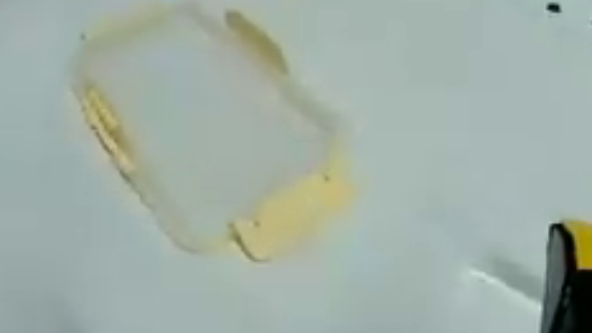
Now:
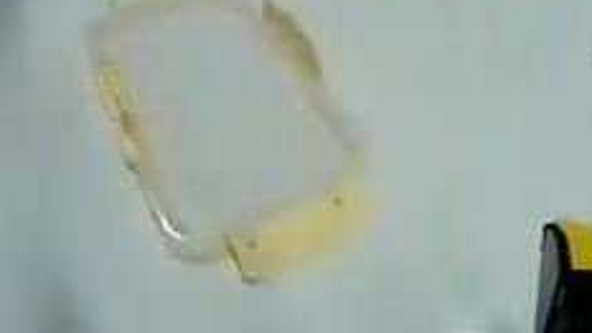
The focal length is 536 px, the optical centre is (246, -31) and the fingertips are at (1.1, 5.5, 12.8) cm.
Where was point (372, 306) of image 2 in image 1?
[374, 264]
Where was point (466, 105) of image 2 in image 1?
[427, 77]
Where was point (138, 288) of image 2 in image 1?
[152, 285]
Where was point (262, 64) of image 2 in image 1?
[235, 69]
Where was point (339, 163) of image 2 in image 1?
[318, 144]
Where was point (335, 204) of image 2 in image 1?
[325, 180]
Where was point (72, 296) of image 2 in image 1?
[85, 308]
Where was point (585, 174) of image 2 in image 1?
[548, 123]
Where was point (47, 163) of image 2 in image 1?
[45, 189]
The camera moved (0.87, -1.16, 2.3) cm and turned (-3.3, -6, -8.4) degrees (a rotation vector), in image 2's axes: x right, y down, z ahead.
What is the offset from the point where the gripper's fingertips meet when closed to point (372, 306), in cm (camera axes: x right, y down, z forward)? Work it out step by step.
Match in image 1: (374, 264)
Lens distortion: too large to triangulate
Depth by eye ≈ 18.5 cm
Right of the camera ≈ 5.2 cm
Down from the camera ≈ 13.9 cm
From the fingertips = (right, down, depth) − fingertips = (5.2, 13.9, 18.5) − (1.1, 5.5, 12.8) = (4.1, 8.4, 5.7) cm
Would the fingertips close on that exact spot? no
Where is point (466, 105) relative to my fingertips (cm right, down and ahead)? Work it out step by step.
Match in image 1: (427, 77)
Lens distortion: too large to triangulate
Depth by eye ≈ 27.3 cm
Right of the camera ≈ 12.2 cm
Down from the camera ≈ 7.5 cm
From the fingertips = (right, down, depth) − fingertips = (12.2, 7.5, 27.3) − (1.1, 5.5, 12.8) = (11.1, 2.0, 14.5) cm
Would the fingertips close on that exact spot? no
